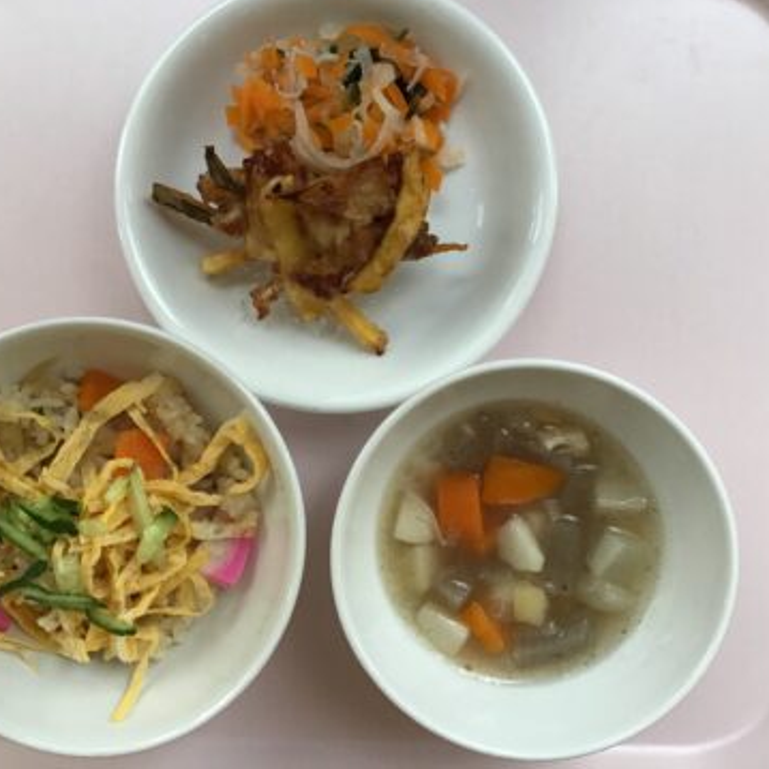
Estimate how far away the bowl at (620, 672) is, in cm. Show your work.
Edges: (329, 554), (737, 554)
Real size ~ 13.1 cm
Size in the image = 737 - 329 = 408 px
Focal length ~ 960 px
Distance from the camera = focal length * real size / size in the image = 960 * 13.1 / 408 = 30.8 cm
